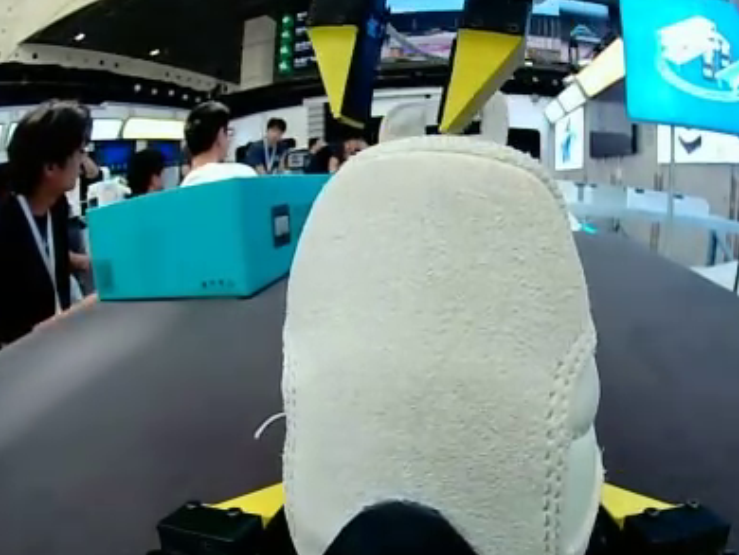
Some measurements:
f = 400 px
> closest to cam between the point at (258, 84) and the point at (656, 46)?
Pretty sure it's the point at (656, 46).
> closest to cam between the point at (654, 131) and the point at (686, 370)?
Pretty sure it's the point at (686, 370).
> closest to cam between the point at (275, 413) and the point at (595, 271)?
Pretty sure it's the point at (275, 413).
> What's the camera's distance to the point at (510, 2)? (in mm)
114 mm.
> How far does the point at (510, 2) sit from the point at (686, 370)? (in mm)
approx 264 mm
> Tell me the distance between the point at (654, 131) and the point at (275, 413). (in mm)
I get 5316 mm.
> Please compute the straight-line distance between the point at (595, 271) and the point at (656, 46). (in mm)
approx 1375 mm
